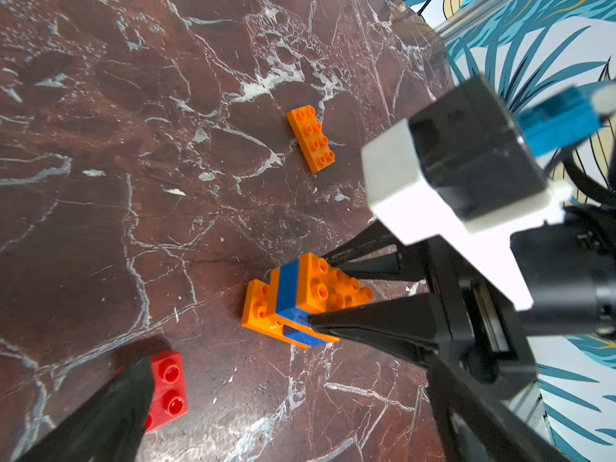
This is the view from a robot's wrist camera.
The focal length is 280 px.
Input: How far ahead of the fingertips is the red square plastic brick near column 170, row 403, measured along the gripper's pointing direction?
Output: 32 mm.
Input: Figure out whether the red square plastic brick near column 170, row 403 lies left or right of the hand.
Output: Left.
